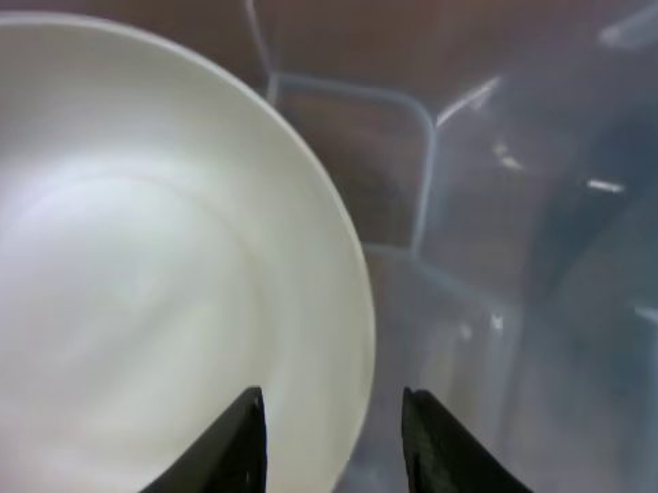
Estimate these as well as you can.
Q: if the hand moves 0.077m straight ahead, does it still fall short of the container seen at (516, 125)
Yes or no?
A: Yes.
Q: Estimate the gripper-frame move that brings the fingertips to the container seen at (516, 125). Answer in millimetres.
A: Right: 79mm; up: 36mm; forward: 141mm.
